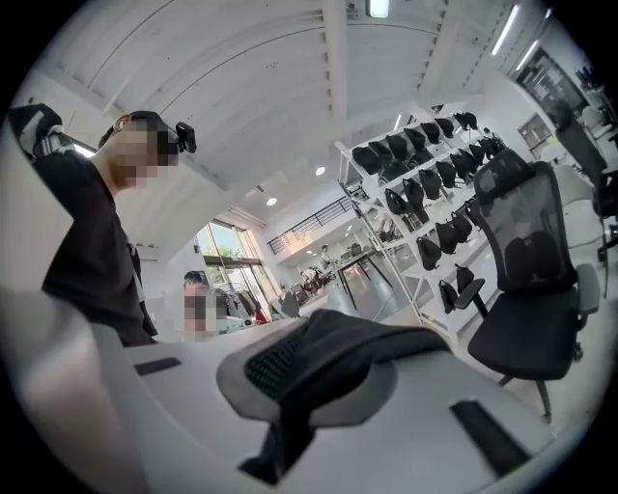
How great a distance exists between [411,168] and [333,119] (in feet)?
4.59

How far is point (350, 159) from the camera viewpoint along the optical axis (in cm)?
109.5

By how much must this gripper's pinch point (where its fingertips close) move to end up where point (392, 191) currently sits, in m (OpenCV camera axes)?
(0.611, -0.468, 0.867)

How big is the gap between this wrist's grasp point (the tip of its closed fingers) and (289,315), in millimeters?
2159

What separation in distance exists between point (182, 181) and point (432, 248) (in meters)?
2.71

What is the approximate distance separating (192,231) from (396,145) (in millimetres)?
3014

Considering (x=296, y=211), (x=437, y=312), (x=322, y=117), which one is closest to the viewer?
(x=437, y=312)

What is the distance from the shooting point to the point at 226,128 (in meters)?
1.25

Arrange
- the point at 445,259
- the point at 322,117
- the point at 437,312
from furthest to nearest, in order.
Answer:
the point at 322,117
the point at 437,312
the point at 445,259

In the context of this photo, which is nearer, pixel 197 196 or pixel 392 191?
pixel 392 191

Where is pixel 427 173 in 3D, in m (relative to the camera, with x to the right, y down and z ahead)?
(0.938, -0.600, 0.929)

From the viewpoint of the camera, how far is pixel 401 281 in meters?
1.46

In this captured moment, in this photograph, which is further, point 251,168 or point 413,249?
point 251,168

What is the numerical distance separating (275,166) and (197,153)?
1089 millimetres

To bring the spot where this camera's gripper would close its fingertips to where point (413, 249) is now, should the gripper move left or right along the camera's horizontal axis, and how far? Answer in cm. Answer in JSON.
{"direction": "right", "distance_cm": 75.3}

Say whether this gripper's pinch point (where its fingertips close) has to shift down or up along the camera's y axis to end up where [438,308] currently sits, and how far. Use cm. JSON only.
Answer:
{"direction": "down", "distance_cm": 59.3}

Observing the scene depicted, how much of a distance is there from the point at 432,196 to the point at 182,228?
328.6 centimetres

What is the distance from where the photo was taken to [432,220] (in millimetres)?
931

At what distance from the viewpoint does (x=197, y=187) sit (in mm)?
1649

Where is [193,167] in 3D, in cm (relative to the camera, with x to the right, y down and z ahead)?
(-139.5, -94.3, 132.3)

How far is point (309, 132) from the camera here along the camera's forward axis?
1.83 metres

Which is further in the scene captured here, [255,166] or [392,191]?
[255,166]

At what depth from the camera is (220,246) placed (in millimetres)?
4608

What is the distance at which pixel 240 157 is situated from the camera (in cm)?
168.8

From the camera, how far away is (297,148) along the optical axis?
6.432 ft

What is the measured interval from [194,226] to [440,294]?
3.23 m

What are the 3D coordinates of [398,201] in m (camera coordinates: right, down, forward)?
(0.637, -0.338, 0.959)
